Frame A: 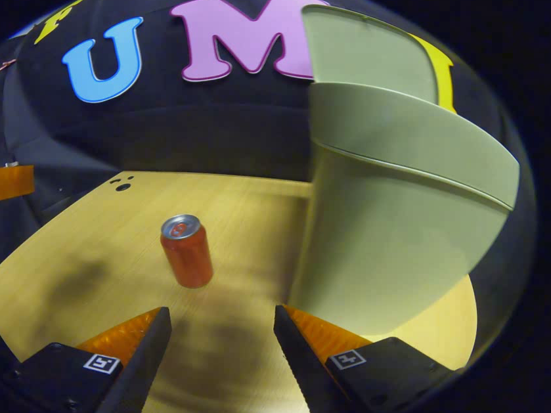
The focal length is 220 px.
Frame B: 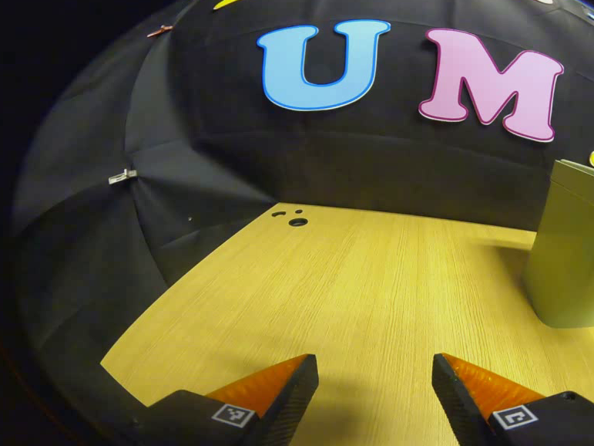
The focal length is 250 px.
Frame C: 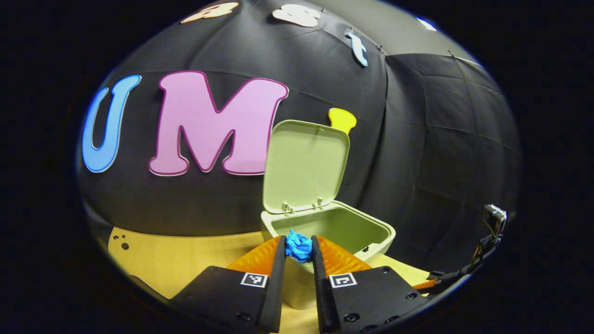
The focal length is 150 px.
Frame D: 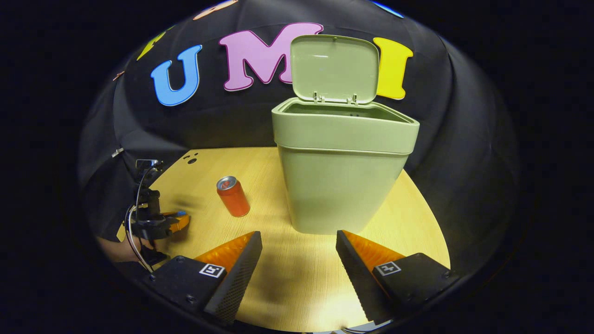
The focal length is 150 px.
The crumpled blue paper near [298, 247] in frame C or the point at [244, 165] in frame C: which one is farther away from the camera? the point at [244, 165] in frame C
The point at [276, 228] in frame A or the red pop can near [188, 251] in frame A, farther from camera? the point at [276, 228] in frame A
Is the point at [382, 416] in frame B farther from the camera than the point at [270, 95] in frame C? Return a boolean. false
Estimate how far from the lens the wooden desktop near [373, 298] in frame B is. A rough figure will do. 38 centimetres
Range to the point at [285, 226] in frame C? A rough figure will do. 30 centimetres
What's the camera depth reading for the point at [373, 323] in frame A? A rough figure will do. 19 centimetres
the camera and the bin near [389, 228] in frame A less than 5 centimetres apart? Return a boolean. false
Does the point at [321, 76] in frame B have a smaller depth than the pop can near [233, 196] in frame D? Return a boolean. false
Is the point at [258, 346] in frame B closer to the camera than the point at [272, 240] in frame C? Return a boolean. false
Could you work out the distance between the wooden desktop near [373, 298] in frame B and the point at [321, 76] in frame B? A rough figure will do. 56 centimetres
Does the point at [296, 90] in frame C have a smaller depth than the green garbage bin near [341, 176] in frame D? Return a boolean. false
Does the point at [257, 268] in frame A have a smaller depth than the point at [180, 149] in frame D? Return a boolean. true
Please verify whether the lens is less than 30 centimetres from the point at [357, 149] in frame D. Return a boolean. true
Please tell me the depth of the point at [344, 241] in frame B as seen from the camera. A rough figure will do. 57 centimetres
